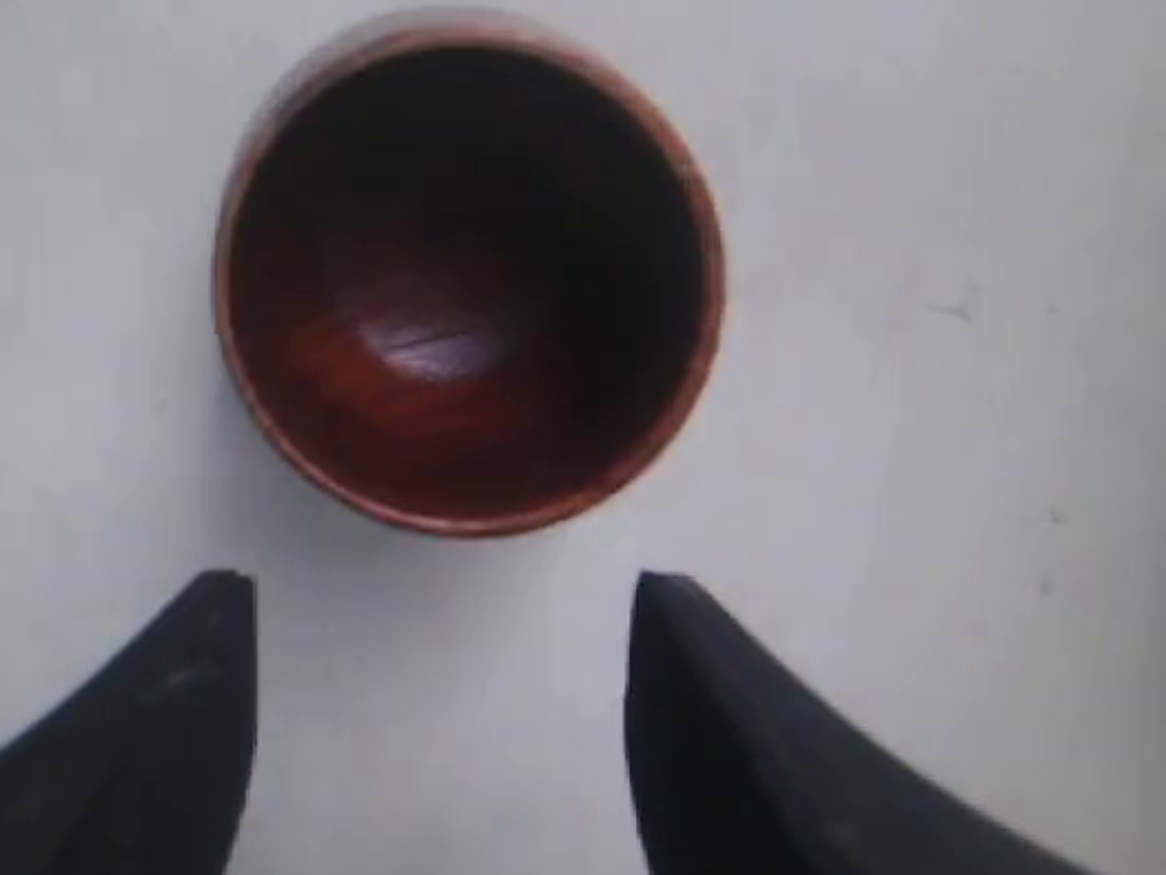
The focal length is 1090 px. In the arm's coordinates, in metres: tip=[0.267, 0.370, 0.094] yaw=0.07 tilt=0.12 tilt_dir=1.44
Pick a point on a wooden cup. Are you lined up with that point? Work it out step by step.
Wooden cup: at (468, 282)
Spot straight below the gripper: (440, 526)
Gap right in the image ≈ 0.007 m
Gap up in the image ≈ 0.026 m
Image right, in the arm's axes = (cos(yaw), sin(yaw)) = (cos(0.07), sin(0.07)) = (0.998, 0.070)
Image up, in the arm's axes = (-sin(yaw), cos(yaw)) = (-0.070, 0.998)
Move = gap right × image right + gap up × image up = 0.007 × (0.998, 0.070) + 0.026 × (-0.070, 0.998) = (0.005, 0.026) m
Goal = tip + move = (0.267, 0.370) + (0.005, 0.026) = (0.272, 0.396) m
Length of the move = √(0.005² + 0.026²) = 0.026 m
Lined up (within 0.02 m)? 0.026 ≥ 0.02, so no
